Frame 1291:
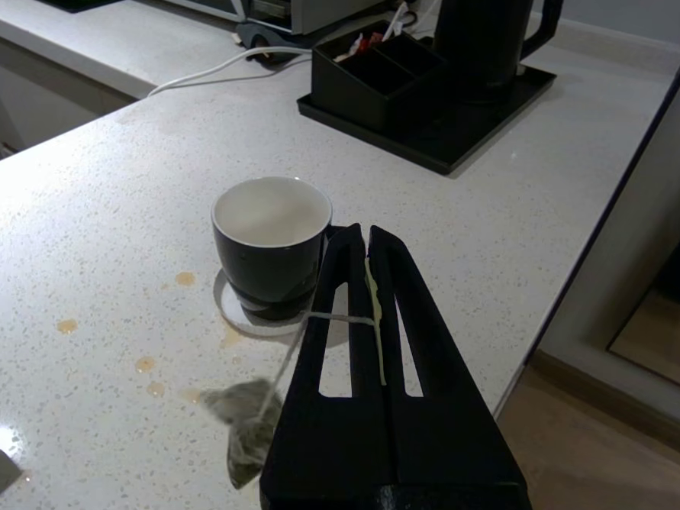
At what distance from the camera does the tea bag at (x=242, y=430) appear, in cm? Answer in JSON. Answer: {"result_cm": 34.7}
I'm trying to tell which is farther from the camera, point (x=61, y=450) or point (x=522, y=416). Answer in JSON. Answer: {"result": "point (x=522, y=416)"}
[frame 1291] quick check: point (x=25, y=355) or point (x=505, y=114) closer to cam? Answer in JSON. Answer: {"result": "point (x=25, y=355)"}
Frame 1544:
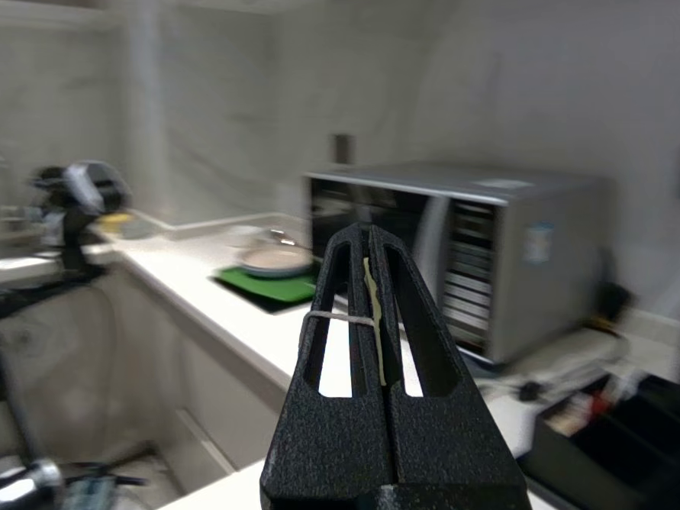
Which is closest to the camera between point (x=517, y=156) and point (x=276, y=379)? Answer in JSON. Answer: {"result": "point (x=276, y=379)"}
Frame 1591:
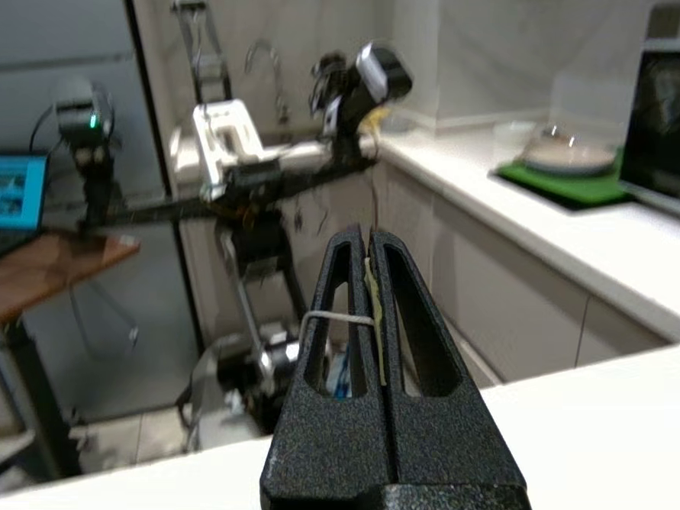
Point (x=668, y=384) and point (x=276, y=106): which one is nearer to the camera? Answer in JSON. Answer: {"result": "point (x=668, y=384)"}
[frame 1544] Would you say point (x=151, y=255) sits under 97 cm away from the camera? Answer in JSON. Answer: {"result": false}
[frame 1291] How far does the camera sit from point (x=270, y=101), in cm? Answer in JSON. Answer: {"result_cm": 71.3}
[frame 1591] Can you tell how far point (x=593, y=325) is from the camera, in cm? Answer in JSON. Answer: {"result_cm": 81.3}
